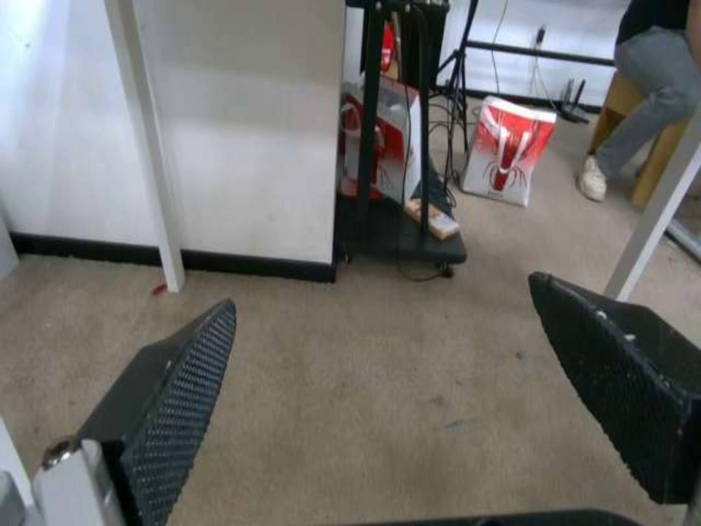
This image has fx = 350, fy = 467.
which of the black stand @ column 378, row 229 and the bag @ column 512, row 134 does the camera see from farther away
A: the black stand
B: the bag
B
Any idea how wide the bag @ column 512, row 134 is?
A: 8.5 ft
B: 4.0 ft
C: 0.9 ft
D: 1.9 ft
C
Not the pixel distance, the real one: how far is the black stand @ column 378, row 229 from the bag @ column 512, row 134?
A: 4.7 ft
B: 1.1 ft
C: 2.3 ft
C
